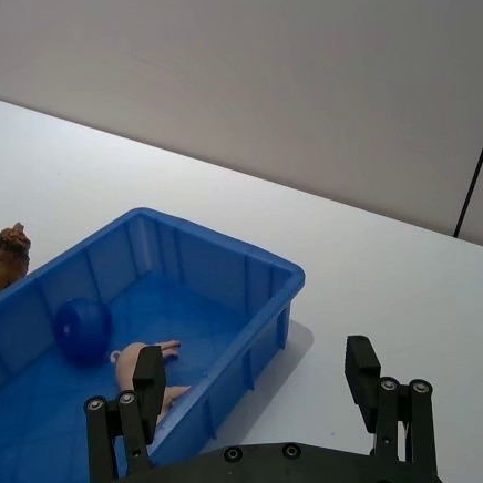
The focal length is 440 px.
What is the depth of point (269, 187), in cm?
57.0
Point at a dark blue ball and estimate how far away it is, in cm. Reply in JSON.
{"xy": [82, 324], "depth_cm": 33.4}
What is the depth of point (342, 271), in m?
0.438
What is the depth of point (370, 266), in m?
0.443
